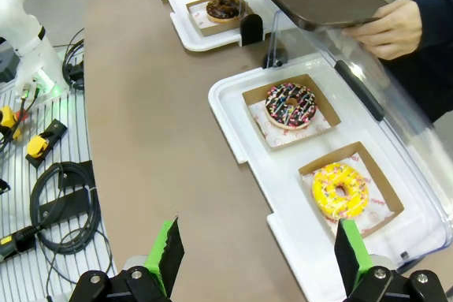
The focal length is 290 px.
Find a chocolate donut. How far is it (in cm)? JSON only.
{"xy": [291, 106], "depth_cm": 50.6}
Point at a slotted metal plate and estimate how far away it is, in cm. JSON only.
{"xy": [24, 273], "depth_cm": 48.4}
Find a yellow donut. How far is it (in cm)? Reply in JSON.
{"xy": [347, 202], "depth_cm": 41.4}
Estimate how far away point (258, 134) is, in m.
0.502
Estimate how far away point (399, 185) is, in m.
0.461
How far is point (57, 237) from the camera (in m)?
0.542
